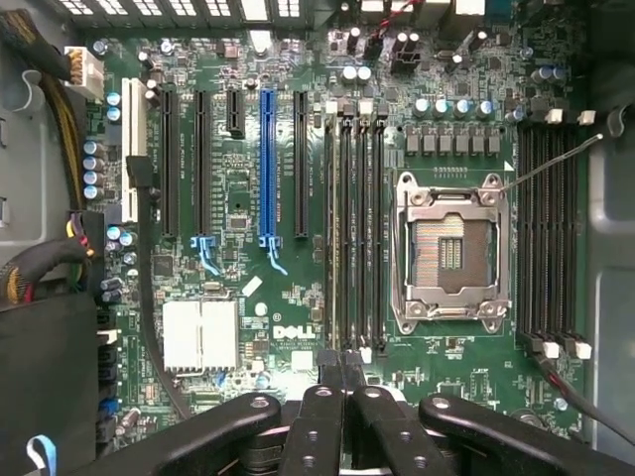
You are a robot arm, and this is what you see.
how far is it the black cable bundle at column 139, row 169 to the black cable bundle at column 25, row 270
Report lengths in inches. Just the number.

3.1

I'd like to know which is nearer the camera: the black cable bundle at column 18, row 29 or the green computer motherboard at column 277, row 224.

black cable bundle

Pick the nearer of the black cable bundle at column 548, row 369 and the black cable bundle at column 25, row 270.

black cable bundle at column 25, row 270

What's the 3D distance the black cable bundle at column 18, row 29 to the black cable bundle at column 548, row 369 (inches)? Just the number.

12.9

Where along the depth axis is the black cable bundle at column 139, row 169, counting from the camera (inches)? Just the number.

8.8

